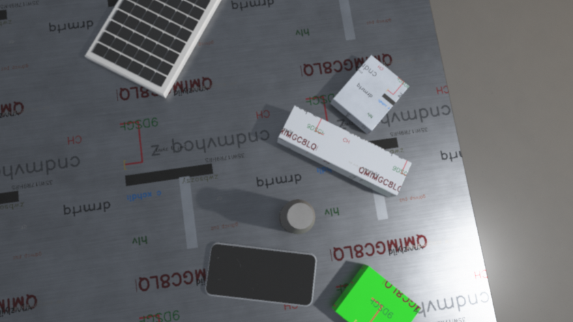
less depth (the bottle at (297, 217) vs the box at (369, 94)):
the bottle
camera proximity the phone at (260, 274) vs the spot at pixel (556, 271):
the phone at (260, 274)
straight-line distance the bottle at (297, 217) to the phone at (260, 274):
5.5 inches
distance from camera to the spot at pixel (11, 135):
25.1 inches
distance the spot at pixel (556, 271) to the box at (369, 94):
48.7 inches
